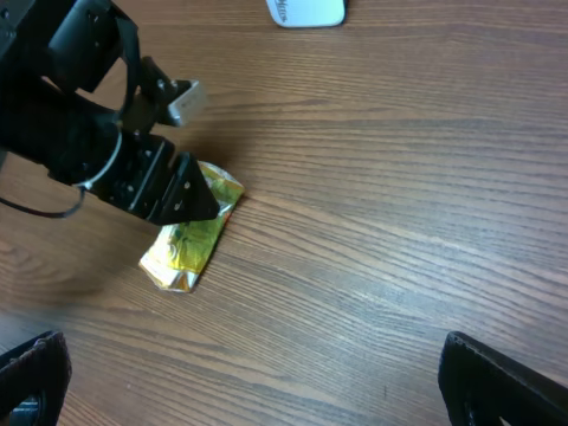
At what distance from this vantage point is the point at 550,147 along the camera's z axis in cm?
35.0

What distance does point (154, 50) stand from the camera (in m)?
0.538

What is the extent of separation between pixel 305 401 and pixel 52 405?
307 mm

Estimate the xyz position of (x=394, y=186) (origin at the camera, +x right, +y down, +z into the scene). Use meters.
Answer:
(0.106, -0.026, 0.382)

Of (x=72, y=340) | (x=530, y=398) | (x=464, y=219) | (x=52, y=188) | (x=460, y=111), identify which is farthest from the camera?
(x=52, y=188)

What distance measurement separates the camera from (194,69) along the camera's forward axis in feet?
1.651

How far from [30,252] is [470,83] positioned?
58.2 cm

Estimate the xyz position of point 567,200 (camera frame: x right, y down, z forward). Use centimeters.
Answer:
(23.3, -1.0, 33.5)

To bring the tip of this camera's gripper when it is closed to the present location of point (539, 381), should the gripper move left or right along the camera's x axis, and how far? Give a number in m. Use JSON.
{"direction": "right", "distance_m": 0.053}

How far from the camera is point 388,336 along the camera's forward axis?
0.348 metres

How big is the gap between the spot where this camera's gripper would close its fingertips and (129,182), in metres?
0.246

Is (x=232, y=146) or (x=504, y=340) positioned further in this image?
(x=232, y=146)

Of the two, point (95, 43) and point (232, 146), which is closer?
point (95, 43)

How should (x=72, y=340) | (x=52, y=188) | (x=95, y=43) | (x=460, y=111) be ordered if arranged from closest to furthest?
1. (x=95, y=43)
2. (x=460, y=111)
3. (x=72, y=340)
4. (x=52, y=188)

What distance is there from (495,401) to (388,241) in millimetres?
297

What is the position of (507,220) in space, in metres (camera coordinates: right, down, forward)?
(0.191, 0.007, 0.344)

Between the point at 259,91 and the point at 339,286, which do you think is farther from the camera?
the point at 259,91

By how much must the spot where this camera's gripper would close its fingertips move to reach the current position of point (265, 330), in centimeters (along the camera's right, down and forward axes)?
(-1.1, 8.3, 28.7)

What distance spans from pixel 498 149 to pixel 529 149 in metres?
0.023

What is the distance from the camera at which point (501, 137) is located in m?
0.364

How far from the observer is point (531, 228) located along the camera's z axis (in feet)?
1.106

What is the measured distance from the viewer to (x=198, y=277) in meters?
0.420

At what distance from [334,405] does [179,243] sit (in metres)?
0.209

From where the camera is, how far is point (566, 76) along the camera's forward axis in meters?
0.361

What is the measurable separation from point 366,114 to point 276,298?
21.3 centimetres

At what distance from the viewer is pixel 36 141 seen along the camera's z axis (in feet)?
0.804

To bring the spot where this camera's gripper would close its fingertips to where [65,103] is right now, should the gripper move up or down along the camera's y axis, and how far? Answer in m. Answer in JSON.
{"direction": "up", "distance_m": 0.112}
